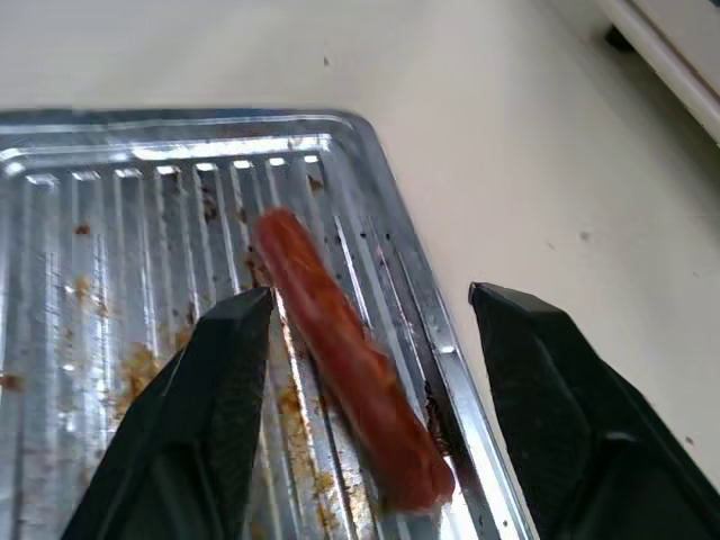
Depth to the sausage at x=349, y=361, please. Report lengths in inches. 4.7 in
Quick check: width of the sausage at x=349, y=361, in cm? 1.7 cm
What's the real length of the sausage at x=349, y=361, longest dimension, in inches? 3.8 in
